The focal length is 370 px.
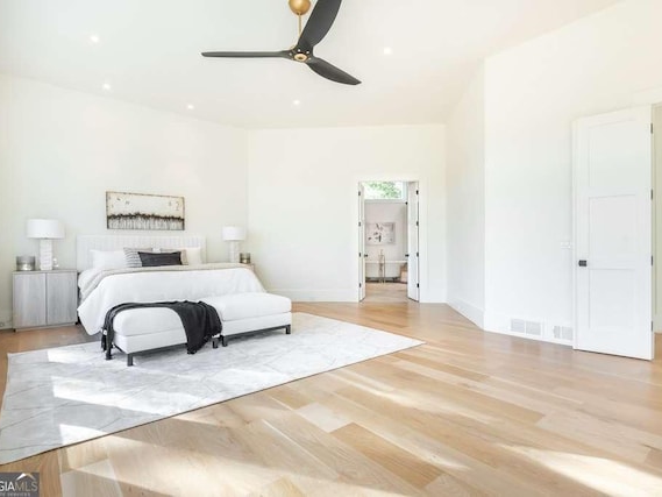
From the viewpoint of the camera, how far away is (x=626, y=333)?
11.2 ft

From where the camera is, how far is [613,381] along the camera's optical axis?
2.81 meters

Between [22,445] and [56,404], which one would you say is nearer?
[22,445]

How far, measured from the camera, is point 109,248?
569 centimetres

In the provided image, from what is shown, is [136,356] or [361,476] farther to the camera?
[136,356]

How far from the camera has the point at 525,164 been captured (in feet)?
13.9

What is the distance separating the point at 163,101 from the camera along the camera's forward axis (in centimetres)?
587

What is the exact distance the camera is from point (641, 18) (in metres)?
3.34

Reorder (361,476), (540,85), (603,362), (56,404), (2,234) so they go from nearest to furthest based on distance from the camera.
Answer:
(361,476)
(56,404)
(603,362)
(540,85)
(2,234)

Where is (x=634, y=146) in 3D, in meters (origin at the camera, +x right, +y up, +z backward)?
(2.81, 0.95, -3.34)

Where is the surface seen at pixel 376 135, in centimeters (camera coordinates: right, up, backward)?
(87, 217, -704)

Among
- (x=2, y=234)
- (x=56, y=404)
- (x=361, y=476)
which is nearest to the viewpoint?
(x=361, y=476)

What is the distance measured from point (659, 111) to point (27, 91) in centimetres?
813

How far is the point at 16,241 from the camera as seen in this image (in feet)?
16.4

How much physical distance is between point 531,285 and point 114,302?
15.1 ft

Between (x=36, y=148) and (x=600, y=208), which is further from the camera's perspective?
(x=36, y=148)

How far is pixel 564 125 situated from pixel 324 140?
428cm

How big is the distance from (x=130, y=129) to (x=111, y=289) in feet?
10.4

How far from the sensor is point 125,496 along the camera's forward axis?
1546mm

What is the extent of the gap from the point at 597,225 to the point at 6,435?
481cm

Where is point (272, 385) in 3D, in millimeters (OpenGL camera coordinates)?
(-439, -1038, -2784)

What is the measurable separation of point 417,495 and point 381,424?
629 mm

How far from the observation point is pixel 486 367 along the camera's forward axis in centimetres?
315
